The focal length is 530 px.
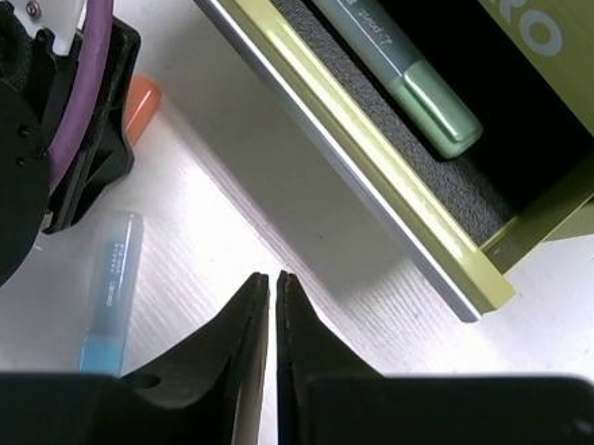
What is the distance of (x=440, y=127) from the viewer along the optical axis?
23.9 cm

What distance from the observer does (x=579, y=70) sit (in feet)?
0.59

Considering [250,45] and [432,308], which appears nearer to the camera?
[250,45]

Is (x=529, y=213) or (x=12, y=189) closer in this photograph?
(x=12, y=189)

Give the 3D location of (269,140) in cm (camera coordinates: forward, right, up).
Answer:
(33.1, -1.7, 5.1)

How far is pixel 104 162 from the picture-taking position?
276 millimetres

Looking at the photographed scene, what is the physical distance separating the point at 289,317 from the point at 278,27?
0.407ft

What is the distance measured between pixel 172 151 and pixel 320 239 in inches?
4.17

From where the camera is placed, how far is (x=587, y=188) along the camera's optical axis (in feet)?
0.69

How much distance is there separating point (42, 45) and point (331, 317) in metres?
0.21

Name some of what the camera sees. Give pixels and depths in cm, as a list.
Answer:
- teal pen [390,51]: 24.1 cm
- open drawer [377,163]: 19.1 cm

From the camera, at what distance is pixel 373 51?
24.3 cm

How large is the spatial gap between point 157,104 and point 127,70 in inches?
3.94

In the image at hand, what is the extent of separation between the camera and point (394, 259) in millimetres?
328

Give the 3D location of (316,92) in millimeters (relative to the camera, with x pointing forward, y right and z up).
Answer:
(192, 7, 47)

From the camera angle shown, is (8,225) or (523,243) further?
(523,243)

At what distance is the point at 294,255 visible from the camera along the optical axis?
0.32 metres

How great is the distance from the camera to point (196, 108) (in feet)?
1.08
